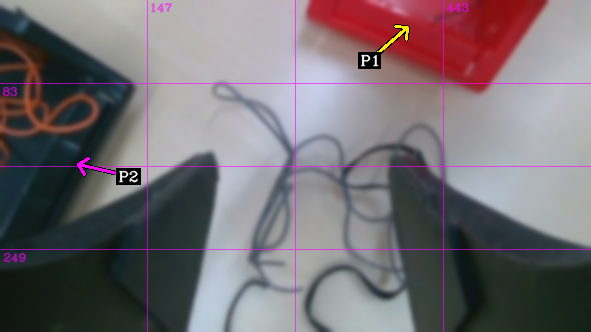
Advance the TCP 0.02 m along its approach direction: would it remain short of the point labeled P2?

yes

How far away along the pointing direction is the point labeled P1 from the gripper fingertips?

About 0.12 m, forward only.

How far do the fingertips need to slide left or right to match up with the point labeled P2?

Roughly 0.12 m to the left for the point labeled P2.

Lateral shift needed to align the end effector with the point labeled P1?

For the point labeled P1: 0.06 m to the right.

